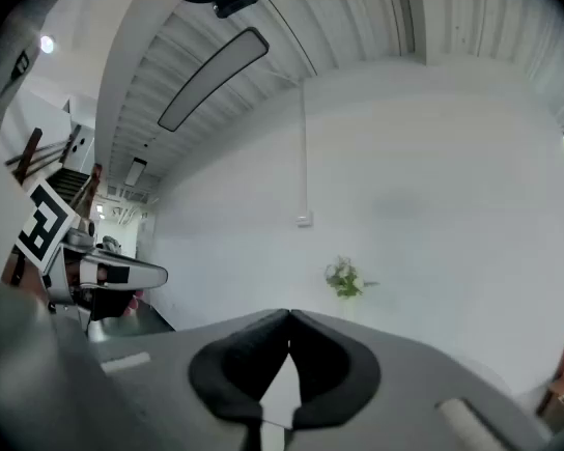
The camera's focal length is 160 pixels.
For the surface at (175, 173) versus the surface at (225, 152), closer to the camera is the surface at (225, 152).
Seen from the camera, of the surface at (204, 188) and the surface at (326, 251) the further one is the surface at (204, 188).
In camera coordinates, the surface at (364, 206) has a depth of 69.1 centimeters.
When the surface at (386, 148) and the surface at (260, 277) are compared by distance to the camera, the closer is the surface at (386, 148).
The distance of the surface at (364, 206) from the surface at (225, 152) is about 138.8 centimeters.
